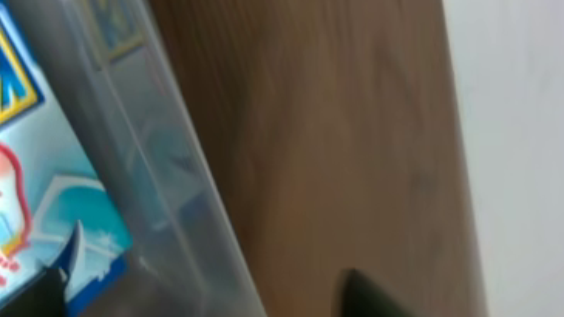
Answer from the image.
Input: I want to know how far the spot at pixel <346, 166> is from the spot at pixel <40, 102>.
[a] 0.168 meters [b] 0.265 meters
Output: [b] 0.265 meters
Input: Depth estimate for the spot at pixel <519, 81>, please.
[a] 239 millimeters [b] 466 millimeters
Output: [b] 466 millimeters
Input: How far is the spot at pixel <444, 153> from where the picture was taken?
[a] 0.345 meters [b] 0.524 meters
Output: [b] 0.524 meters
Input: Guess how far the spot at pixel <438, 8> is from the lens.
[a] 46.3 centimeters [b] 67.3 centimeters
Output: [a] 46.3 centimeters
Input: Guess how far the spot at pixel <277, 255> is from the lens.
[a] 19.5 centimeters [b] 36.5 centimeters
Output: [b] 36.5 centimeters
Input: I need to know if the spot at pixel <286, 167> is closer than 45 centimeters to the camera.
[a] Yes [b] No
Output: [a] Yes
